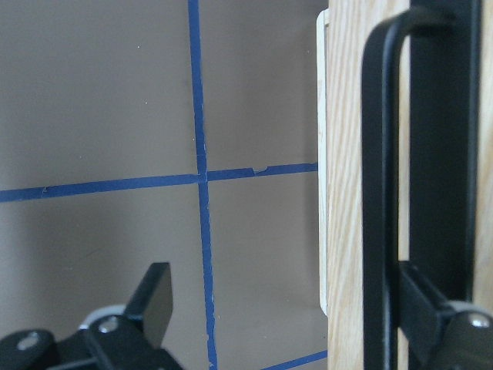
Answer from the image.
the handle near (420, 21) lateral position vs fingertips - 4.6 centimetres right
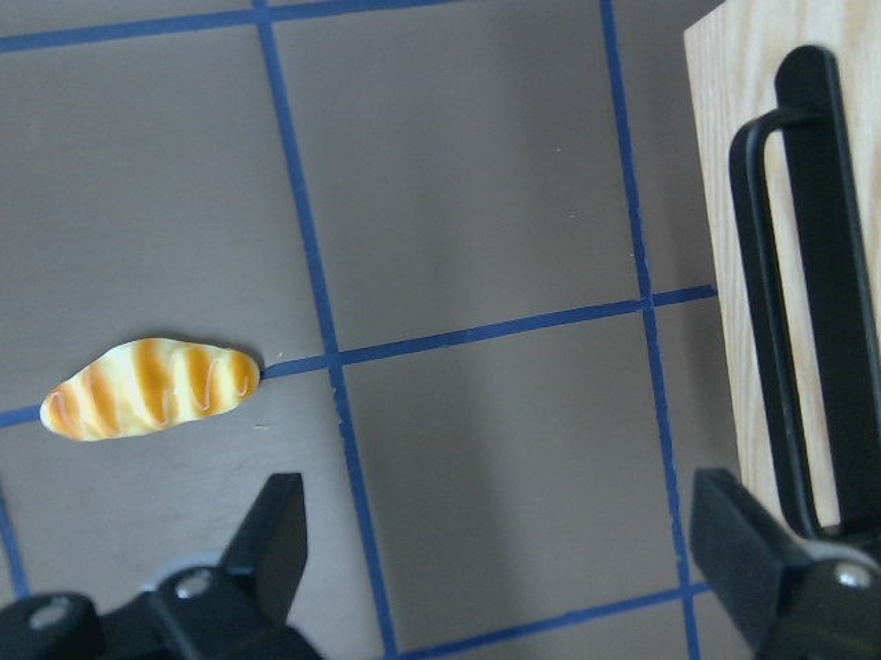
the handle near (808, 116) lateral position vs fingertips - 13.7 centimetres right
